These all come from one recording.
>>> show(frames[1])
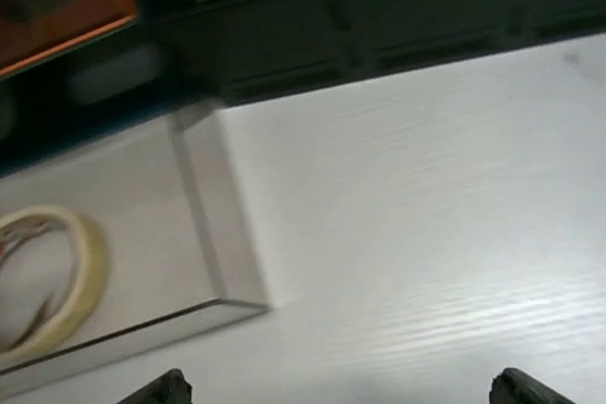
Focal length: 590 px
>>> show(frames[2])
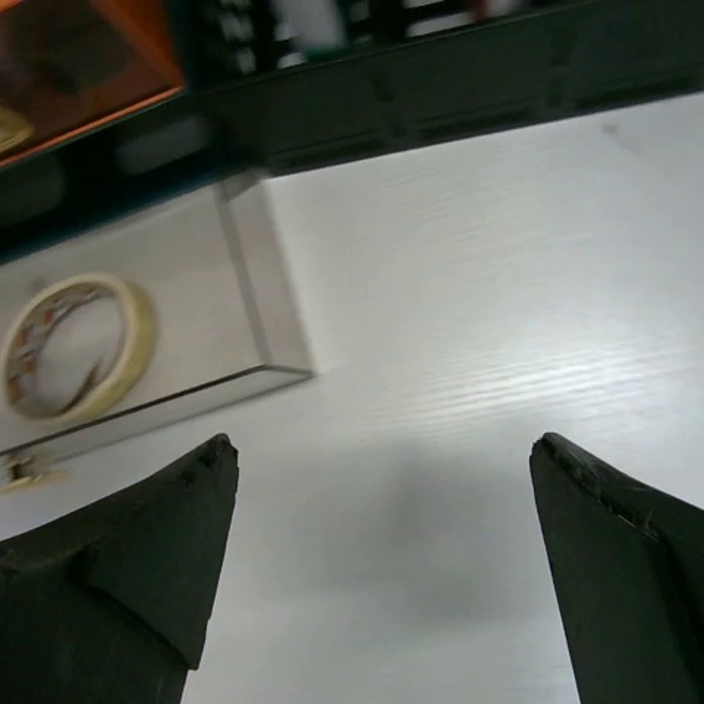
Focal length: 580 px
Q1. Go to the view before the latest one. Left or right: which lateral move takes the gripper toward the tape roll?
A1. Left

